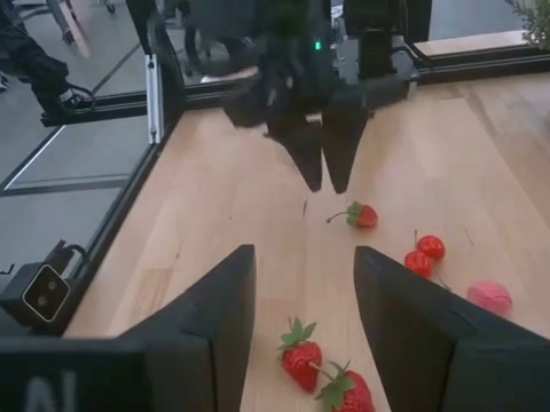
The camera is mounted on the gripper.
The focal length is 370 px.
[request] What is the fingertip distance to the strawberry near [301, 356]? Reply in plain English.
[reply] 19.6 cm.
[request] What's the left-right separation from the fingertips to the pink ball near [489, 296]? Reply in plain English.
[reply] My estimate is 16.2 cm to the right.
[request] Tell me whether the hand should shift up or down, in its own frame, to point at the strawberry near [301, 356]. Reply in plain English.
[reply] Shift down.
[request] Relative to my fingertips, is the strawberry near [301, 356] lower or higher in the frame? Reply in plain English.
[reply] The strawberry near [301, 356] is lower in the frame.
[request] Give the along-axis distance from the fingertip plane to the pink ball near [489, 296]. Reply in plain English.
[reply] About 15.5 cm.
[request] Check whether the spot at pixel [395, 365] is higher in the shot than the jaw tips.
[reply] No.
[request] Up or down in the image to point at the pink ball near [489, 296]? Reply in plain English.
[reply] Looks like down.
